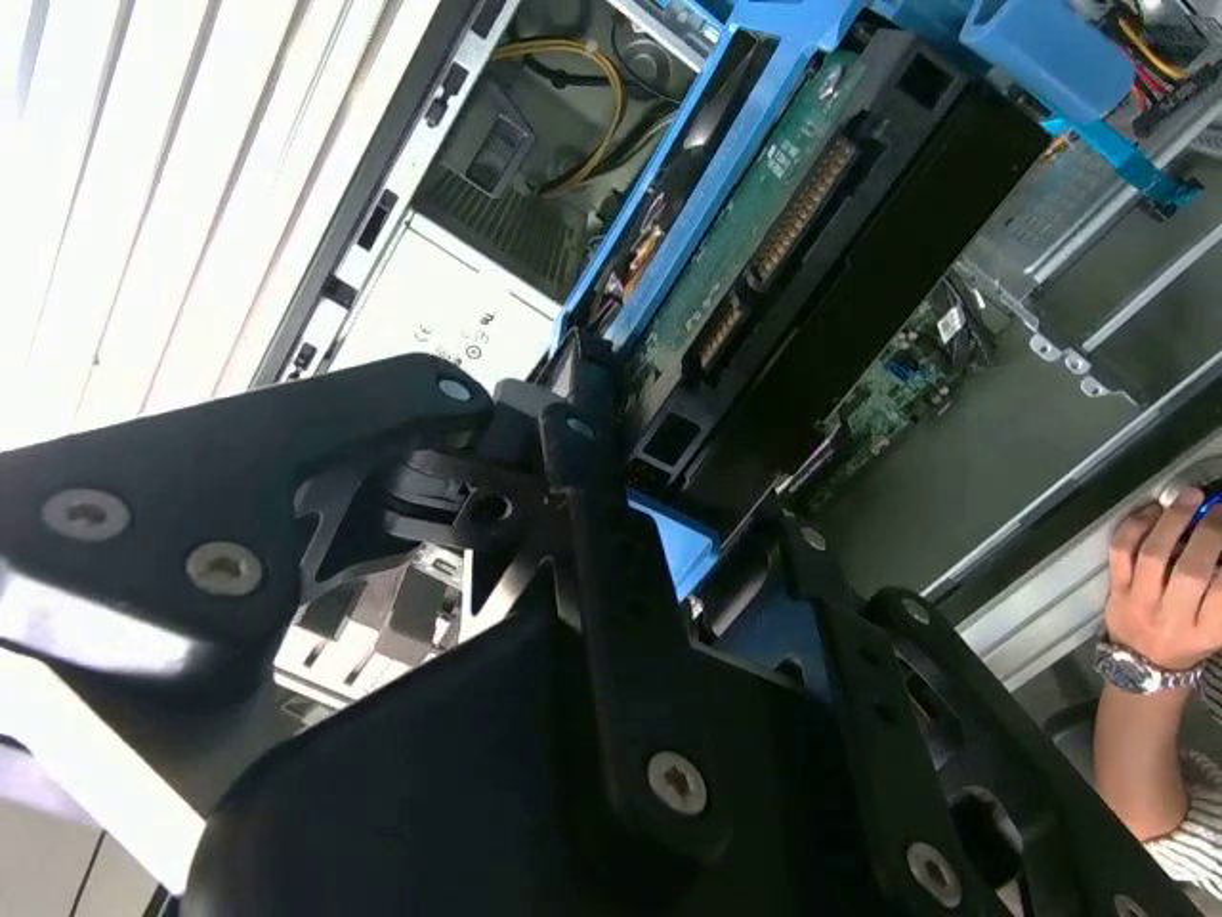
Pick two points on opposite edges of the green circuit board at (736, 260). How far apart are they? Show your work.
Physical span ≈ 5.2 cm
Endpoints: (666, 371), (860, 67)
Span in pixels = √((860 − 666)² + (371 − 67)²) = 361 px
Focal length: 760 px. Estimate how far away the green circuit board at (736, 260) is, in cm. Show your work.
Depth = focal length × physical span ÷ span in pixels = 760 × 5.2 ÷ 361 = 10.9 cm
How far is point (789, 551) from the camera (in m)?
0.118
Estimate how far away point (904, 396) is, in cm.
49.7
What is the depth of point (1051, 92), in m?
0.092
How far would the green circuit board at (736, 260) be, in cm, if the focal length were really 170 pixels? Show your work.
Depth = focal length × physical span ÷ span in pixels = 170 × 5.2 ÷ 361 = 2.4 cm
